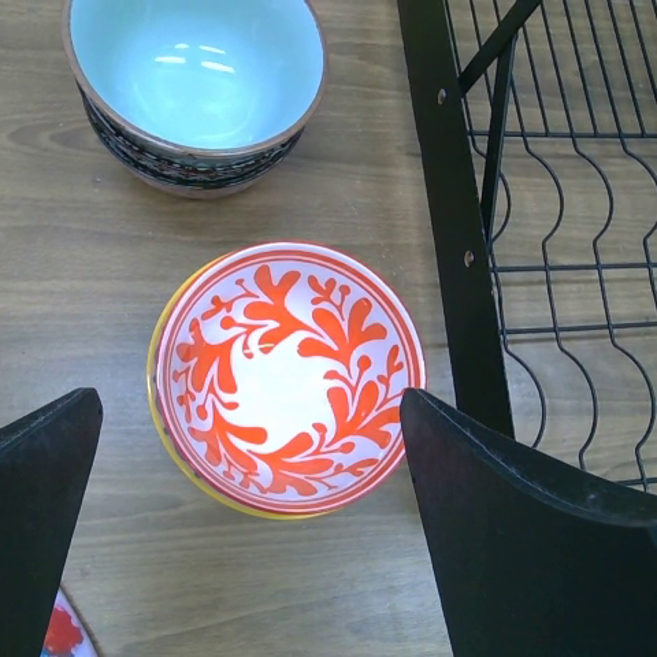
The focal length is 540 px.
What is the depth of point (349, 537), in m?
0.292
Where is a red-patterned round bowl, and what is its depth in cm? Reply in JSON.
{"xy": [288, 355], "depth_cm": 27.0}
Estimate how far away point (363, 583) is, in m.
0.287
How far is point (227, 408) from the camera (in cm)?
25.6
